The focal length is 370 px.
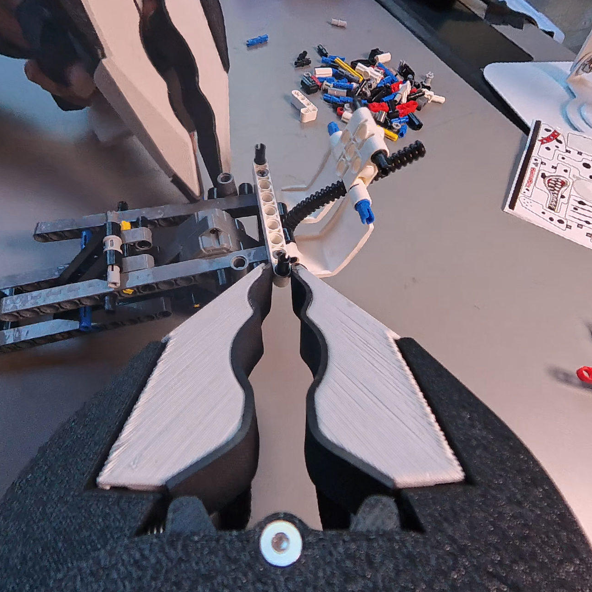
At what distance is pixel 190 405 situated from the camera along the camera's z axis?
0.076 metres

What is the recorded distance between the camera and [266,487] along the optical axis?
16.0 centimetres

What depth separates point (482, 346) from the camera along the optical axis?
0.214 metres

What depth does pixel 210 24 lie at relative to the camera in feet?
0.637

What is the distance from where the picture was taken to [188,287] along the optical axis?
0.179 meters

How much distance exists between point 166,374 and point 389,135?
0.287 meters

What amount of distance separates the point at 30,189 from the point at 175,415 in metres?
0.231

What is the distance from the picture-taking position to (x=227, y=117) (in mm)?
190

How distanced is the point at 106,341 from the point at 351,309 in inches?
5.43

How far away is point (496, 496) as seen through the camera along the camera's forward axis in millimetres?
62

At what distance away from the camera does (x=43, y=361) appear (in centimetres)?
17.5

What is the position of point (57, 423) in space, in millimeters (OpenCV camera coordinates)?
(-108, 57, 161)

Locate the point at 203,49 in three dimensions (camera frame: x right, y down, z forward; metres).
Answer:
(-0.047, -0.122, 0.187)

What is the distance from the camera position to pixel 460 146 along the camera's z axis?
317 mm

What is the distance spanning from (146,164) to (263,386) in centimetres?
17.7

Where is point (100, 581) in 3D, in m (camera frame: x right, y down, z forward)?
(-0.025, 0.037, 0.046)
